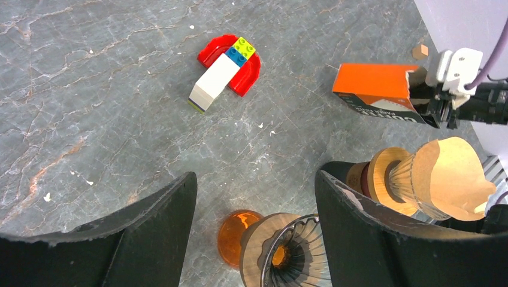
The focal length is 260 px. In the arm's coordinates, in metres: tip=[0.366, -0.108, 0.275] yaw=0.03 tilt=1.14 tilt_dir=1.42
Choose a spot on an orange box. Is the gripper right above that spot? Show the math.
Orange box: pixel (371, 86)
Going straight down, the gripper lands at: (192, 193)
Error right in the image: about 0.278 m
Error up in the image: about 0.178 m
Image right, in the arm's axes = (cos(yaw), sin(yaw)) = (cos(0.03), sin(0.03)) = (1.000, 0.030)
Image up, in the arm's axes = (-sin(yaw), cos(yaw)) = (-0.030, 1.000)
Move = error right * image right + error up * image up = 0.278 * (1.000, 0.030) + 0.178 * (-0.030, 1.000) = (0.273, 0.186) m
Target = tip + move = (0.366, -0.108) + (0.273, 0.186) = (0.639, 0.078) m
Distance to move = sqrt(0.273^2 + 0.186^2) = 0.330 m
Lined up (within 0.02 m)? 0.330 >= 0.02, so no
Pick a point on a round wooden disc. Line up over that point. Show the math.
Round wooden disc: pixel (392, 155)
Going straight down, the gripper lands at: (192, 193)
Error right in the image: about 0.259 m
Error up in the image: about 0.049 m
Image right, in the arm's axes = (cos(yaw), sin(yaw)) = (cos(0.03), sin(0.03)) = (1.000, 0.030)
Image up, in the arm's axes = (-sin(yaw), cos(yaw)) = (-0.030, 1.000)
Move = error right * image right + error up * image up = 0.259 * (1.000, 0.030) + 0.049 * (-0.030, 1.000) = (0.258, 0.057) m
Target = tip + move = (0.366, -0.108) + (0.258, 0.057) = (0.624, -0.051) m
Distance to move = sqrt(0.258^2 + 0.057^2) = 0.264 m
Lined up to begin with (within 0.02 m)? 0.264 >= 0.02, so no
